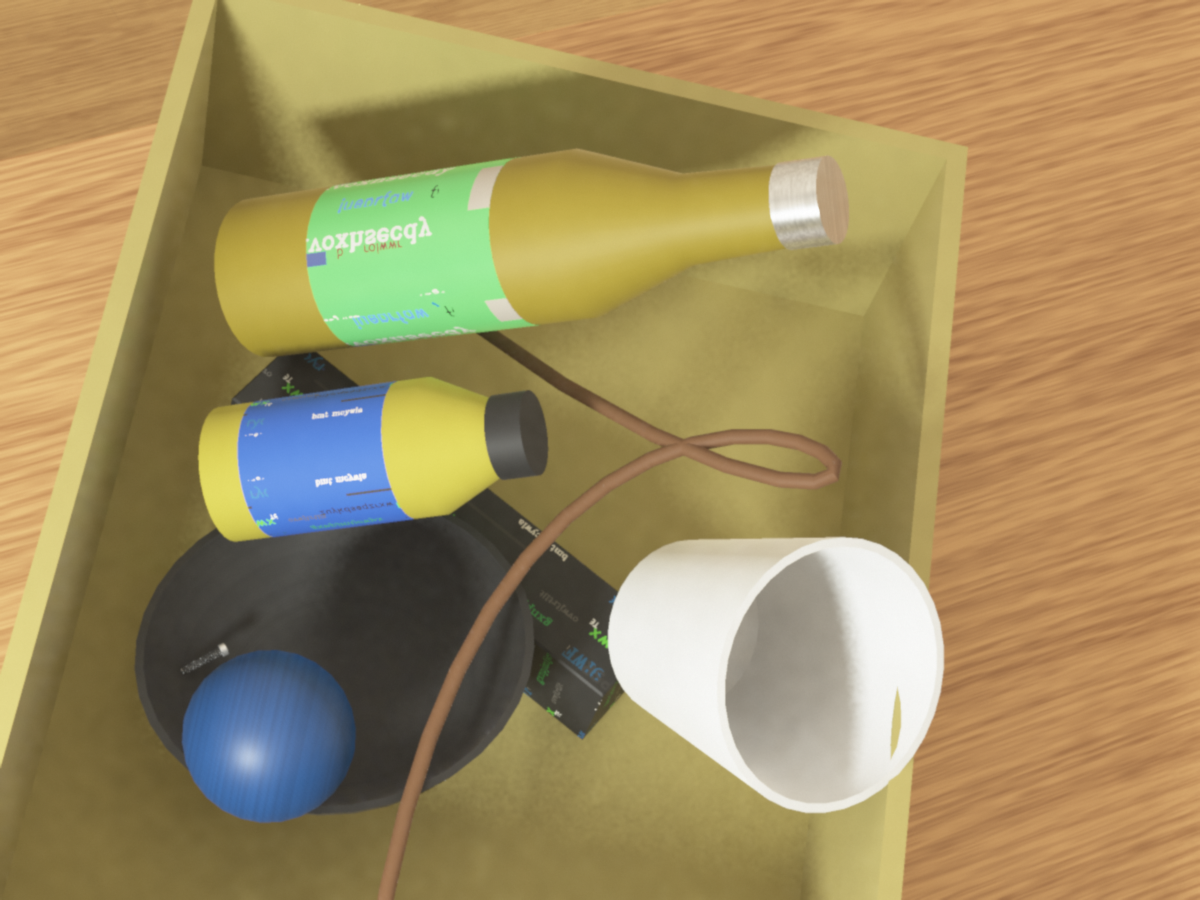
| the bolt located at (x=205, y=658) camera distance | 931 mm |
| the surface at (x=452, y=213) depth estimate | 912 mm |
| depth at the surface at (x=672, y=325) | 1084 mm |
